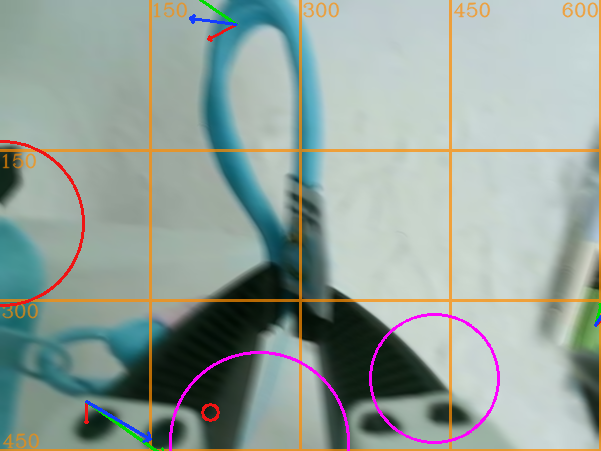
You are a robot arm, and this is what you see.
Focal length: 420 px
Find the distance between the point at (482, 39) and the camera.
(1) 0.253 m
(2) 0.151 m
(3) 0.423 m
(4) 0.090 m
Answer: 1
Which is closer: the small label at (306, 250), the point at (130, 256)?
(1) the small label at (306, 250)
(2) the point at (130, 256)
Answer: 1
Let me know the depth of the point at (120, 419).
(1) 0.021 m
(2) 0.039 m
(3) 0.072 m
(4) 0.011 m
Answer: 3
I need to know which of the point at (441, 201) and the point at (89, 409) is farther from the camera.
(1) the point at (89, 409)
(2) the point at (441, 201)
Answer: 2
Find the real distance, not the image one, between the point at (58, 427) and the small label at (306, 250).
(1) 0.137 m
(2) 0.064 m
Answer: 2
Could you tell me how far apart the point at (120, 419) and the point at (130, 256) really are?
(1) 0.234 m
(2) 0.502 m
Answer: 1
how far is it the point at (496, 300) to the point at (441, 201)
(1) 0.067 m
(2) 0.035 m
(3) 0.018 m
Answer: 1
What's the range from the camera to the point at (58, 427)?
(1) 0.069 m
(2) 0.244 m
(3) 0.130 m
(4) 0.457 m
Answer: 1
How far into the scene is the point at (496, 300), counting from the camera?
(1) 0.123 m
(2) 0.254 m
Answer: 2
